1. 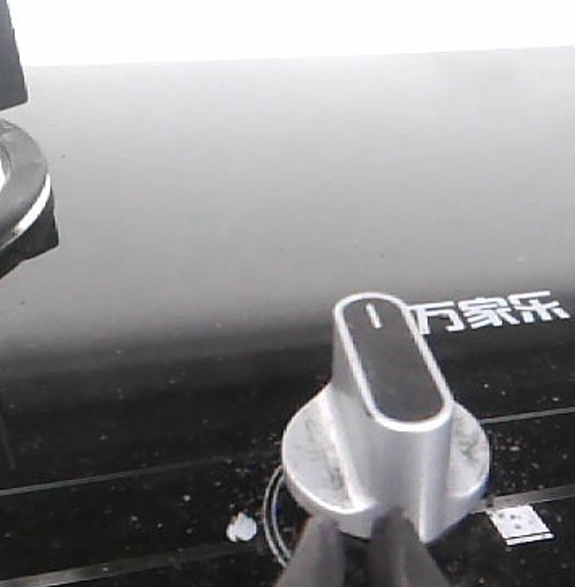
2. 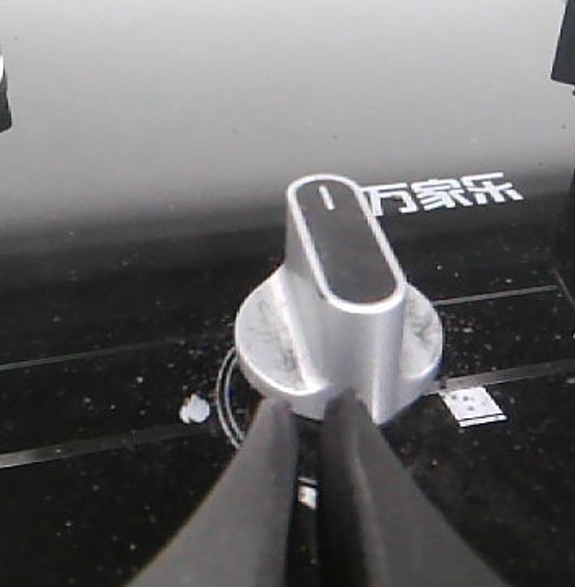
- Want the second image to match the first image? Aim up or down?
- Up.
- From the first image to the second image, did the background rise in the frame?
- Yes.
